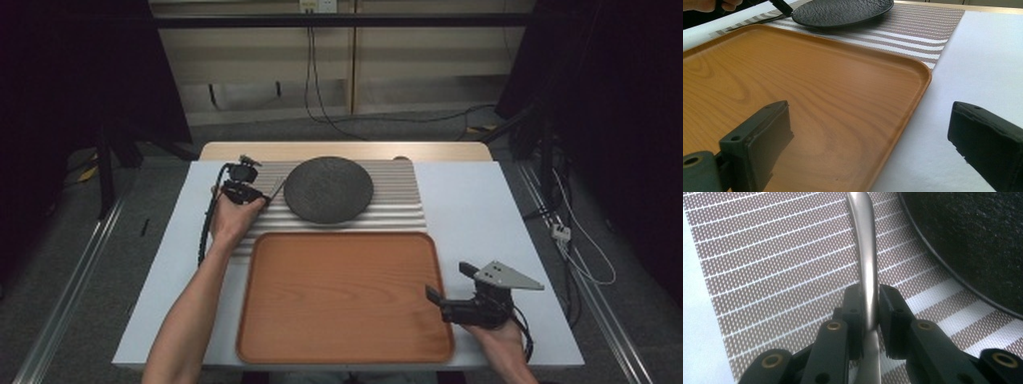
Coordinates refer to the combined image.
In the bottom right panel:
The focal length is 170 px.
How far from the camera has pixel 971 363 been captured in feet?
0.17

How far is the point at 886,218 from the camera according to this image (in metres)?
0.13

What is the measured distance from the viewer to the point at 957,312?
4.61 inches

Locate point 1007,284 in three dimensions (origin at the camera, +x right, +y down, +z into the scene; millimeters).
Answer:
(96, -2, 108)

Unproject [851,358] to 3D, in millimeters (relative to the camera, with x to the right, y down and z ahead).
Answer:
(-1, 31, 78)

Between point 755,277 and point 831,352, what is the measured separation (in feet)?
0.26

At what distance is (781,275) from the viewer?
110mm

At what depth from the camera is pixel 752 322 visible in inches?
3.97

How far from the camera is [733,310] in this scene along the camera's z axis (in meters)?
0.10

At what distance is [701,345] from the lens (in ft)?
0.31

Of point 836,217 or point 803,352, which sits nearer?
point 803,352

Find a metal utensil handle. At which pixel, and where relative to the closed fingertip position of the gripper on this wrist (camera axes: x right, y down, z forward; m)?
(867, 267), offset (-0.001, -0.019, -0.013)

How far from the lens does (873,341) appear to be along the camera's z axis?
9.0cm

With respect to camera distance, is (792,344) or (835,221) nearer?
(792,344)

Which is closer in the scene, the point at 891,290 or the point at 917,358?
the point at 917,358

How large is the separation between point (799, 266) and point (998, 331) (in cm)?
14.0

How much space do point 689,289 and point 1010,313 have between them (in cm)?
18.5

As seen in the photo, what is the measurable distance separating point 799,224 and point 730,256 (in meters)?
0.05
